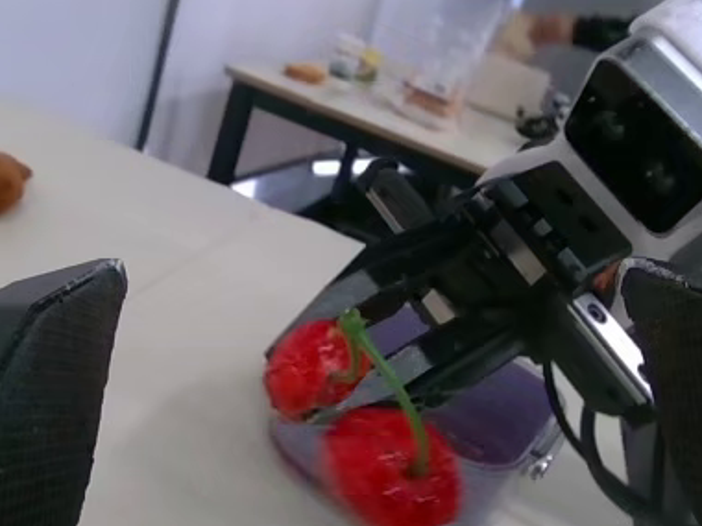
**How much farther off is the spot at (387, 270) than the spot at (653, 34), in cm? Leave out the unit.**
3.2

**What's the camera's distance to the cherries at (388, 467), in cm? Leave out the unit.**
16.9

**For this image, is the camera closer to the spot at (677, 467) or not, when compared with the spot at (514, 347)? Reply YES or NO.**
YES

